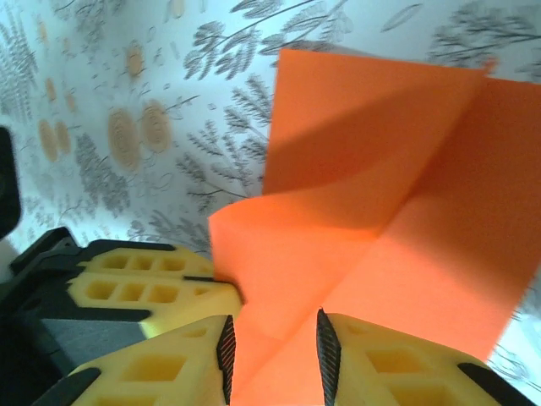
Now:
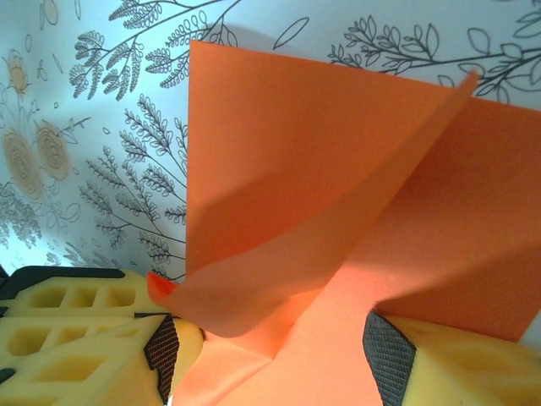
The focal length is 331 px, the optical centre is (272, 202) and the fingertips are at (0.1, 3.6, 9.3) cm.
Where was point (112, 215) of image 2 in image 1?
[205, 182]
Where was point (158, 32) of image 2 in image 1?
[277, 20]
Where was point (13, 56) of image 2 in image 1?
[135, 45]
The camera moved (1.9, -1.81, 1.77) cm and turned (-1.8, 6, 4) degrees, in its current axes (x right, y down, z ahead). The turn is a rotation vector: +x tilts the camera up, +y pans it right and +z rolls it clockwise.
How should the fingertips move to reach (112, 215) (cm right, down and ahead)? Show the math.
Same point in image 1: (205, 182)
Lens distortion: small
Corrected for the turn = (205, 182) rotated by (1.8, -6, -4) degrees = (166, 177)
Disparity in x = 166 - 112 = 54 px
Pixels from centre = 166 - 272 = -106 px
Depth = (focal length * move right - pixels from centre * move ahead) / disparity = (331 * 1.9 - (-106) * 1.77) / 54 = (628.9 - (-187.62)) / 54 = 816.52 / 54 = 15.1 cm
Right of the camera = (x - centre x) * depth / focal length = (112 - 272) * 15.1 / 331 = -7.3 cm
Down from the camera = (y - centre y) * depth / focal length = (215 - 202) * 15.1 / 331 = 0.6 cm
Offset = (right, down, depth) - fingertips = (-7.3, 0.6, 15.1) - (0.1, 3.6, 9.3) = (-7.4, -3.0, 5.8) cm
Would closing now pinch that exact spot? no
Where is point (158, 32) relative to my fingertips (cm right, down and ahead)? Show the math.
Same point in image 1: (277, 20)
Lens distortion: small
Corrected for the turn = (277, 20) rotated by (1.8, -6, -4) degrees = (229, 6)
Disparity in x = 229 - 158 = 71 px
Pixels from centre = 229 - 272 = -43 px
Depth = (focal length * move right - pixels from centre * move ahead) / disparity = (331 * 1.9 - (-43) * 1.77) / 71 = (628.9 - (-76.11)) / 71 = 705.01 / 71 = 9.9 cm
Right of the camera = (x - centre x) * depth / focal length = (158 - 272) * 9.9 / 331 = -3.4 cm
Down from the camera = (y - centre y) * depth / focal length = (32 - 202) * 9.9 / 331 = -5.1 cm
Offset = (right, down, depth) - fingertips = (-3.4, -5.1, 9.9) - (0.1, 3.6, 9.3) = (-3.5, -8.7, 0.6) cm
Would closing now pinch that exact spot? no
